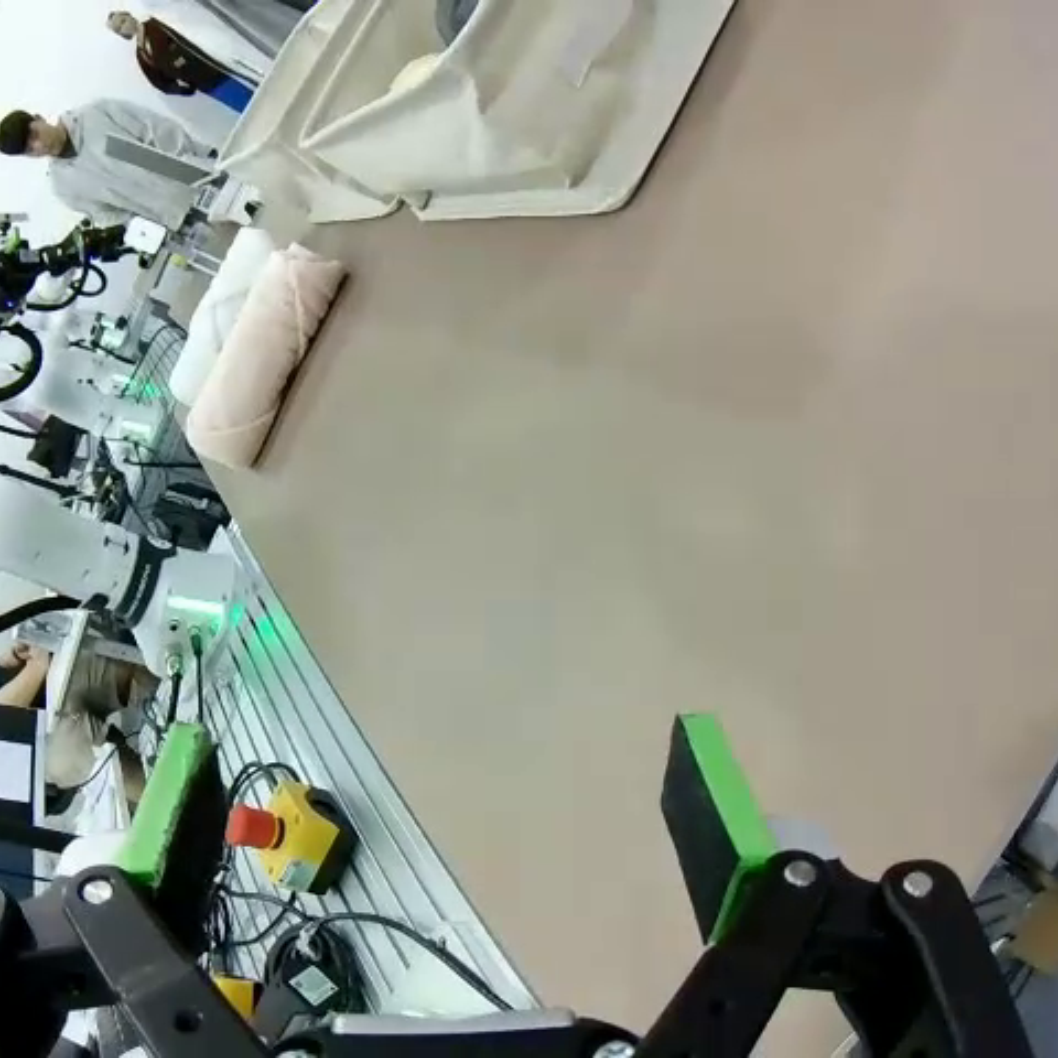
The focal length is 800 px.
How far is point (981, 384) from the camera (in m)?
0.21
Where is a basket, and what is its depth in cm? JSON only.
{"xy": [494, 122], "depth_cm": 35.7}
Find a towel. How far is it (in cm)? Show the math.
Location: (270, 342)
Opposite edges: (212, 460), (313, 251)
Size in pixels = √((313 - 212)² + (460 - 251)²) = 232 px
Actual size ≈ 21.6 cm
Distance from the camera = focal length × actual size / size in pixels = 800 × 21.6 / 232 = 74.5 cm
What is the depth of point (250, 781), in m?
0.88
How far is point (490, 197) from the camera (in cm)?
49.3
